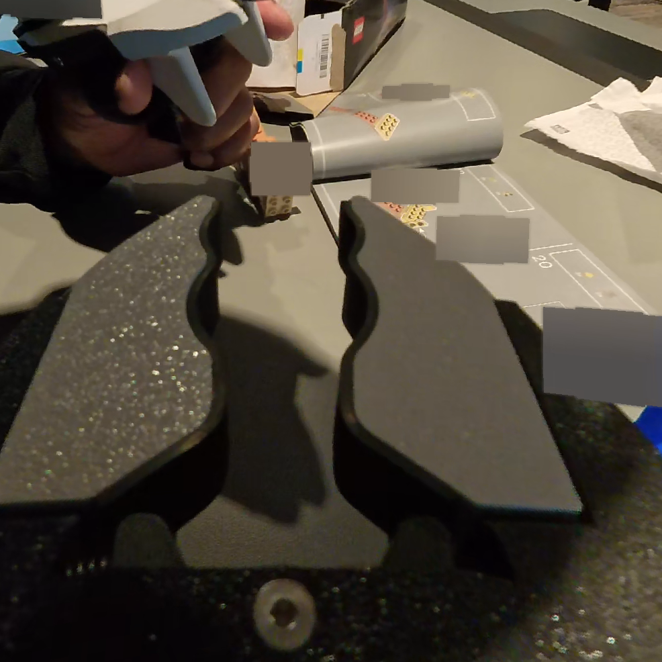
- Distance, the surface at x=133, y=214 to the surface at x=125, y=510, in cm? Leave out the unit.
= 27.8
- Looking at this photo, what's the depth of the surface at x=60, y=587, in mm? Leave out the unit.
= 54
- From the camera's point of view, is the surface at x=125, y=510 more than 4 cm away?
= yes
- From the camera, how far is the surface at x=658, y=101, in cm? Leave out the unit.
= 35.7
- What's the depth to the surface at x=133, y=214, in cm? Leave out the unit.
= 31.0
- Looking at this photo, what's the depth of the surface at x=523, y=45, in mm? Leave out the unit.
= 566
